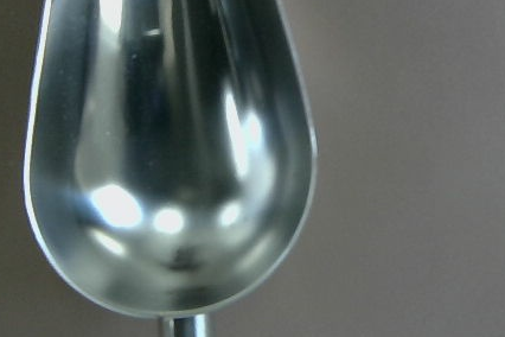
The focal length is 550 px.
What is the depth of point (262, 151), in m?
0.194
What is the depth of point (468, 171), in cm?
21.4
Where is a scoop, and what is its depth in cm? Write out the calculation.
Position in the image: (170, 163)
Edges: (29, 125), (314, 155)
Apparent span = √((314 − 29)² + (155 − 125)²) = 287 px
Physical span ≈ 10.0 cm
Depth = focal length × physical span / apparent span = 550 × 10.0 / 287 = 19.2 cm
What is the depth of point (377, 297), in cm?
21.9
